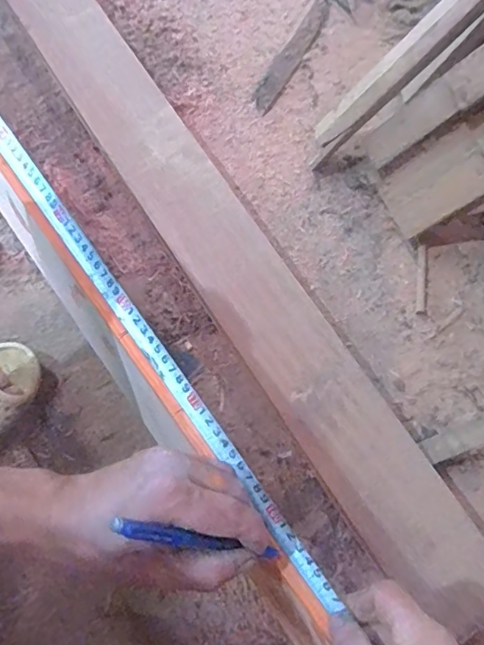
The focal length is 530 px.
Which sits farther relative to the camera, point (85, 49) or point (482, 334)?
point (85, 49)

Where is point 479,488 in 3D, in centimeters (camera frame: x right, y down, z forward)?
(26.1, 18.3, 57.6)

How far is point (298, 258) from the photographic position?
66.6 centimetres

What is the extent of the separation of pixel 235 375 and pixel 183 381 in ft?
0.703

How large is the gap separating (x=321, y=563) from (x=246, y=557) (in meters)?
0.270

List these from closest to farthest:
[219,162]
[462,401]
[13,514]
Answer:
[13,514] < [462,401] < [219,162]

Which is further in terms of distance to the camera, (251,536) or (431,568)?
(431,568)

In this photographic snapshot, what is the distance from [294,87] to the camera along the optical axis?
2.463 feet

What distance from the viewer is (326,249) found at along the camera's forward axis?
0.670 metres

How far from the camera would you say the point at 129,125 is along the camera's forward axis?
674mm

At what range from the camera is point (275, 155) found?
71.7 centimetres

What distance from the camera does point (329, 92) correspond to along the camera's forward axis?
747 mm

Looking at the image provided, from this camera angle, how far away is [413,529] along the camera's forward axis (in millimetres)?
523

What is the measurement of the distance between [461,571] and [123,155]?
58.9 cm

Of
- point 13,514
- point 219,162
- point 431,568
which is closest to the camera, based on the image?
point 13,514

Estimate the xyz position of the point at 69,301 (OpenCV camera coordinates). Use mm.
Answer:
(-153, -18, 478)

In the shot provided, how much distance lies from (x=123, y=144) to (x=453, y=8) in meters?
0.394

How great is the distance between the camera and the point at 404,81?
0.608 m

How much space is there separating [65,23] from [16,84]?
0.106m

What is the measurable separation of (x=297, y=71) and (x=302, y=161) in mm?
148

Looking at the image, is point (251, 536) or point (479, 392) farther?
point (479, 392)

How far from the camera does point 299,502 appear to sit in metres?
0.579

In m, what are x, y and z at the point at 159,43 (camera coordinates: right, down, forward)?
(-0.115, -0.391, 0.765)
